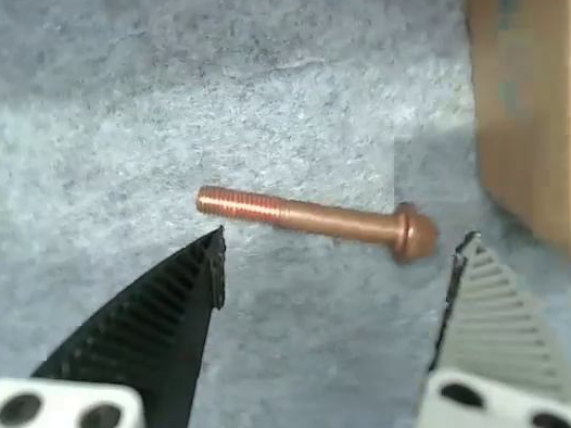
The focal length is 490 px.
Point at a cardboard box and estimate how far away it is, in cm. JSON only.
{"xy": [532, 72], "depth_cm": 10.9}
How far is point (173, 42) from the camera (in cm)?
14.5
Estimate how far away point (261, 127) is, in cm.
15.3
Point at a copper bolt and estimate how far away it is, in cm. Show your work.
Pixel: (319, 221)
Endpoints: (213, 215), (437, 236)
Size in pixels = sqrt((437 - 213)**2 + (236 - 215)**2) = 225 px
True size ~ 7.3 cm
Distance from the camera = focal length * true size / size in pixels = 490 * 7.3 / 225 = 15.9 cm
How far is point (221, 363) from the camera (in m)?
0.185
